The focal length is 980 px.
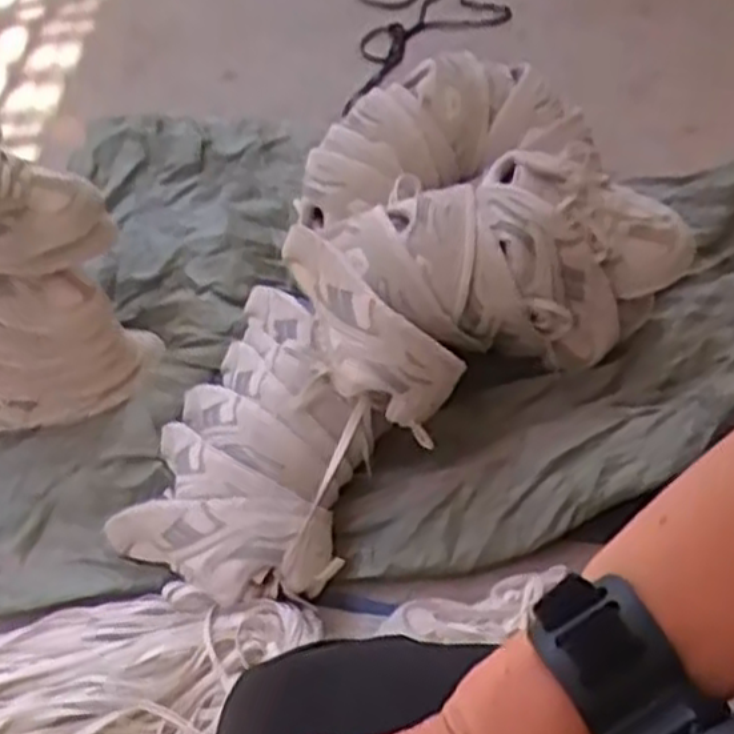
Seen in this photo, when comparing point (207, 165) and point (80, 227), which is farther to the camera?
point (207, 165)

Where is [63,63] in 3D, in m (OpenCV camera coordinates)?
(-0.516, -0.513, 1.716)

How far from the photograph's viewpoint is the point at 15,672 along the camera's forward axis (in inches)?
31.52

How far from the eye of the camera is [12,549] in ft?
3.215

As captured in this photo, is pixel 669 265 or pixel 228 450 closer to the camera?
pixel 228 450

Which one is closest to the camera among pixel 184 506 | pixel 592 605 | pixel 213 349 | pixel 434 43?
pixel 592 605

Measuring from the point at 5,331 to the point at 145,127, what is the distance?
47.5cm

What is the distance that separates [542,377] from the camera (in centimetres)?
105.3

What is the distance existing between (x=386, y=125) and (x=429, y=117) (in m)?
0.066

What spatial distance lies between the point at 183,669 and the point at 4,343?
44.0 cm

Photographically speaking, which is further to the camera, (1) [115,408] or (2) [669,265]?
(1) [115,408]

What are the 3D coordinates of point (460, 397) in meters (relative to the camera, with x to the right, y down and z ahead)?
(0.101, 0.034, 1.063)

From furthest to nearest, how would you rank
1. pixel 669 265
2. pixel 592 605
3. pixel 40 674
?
pixel 669 265
pixel 40 674
pixel 592 605

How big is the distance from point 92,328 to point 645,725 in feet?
2.988

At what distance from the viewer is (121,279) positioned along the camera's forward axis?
4.119ft

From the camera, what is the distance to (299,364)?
3.091ft

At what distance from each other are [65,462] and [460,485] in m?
0.459

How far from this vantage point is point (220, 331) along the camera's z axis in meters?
1.150

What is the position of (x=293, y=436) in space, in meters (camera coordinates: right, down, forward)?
(-0.069, 0.066, 0.924)

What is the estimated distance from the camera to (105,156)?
1397mm

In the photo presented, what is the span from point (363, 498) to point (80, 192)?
43.0cm

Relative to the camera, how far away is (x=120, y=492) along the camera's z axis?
1017mm

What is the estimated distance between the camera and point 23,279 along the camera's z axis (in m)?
1.024
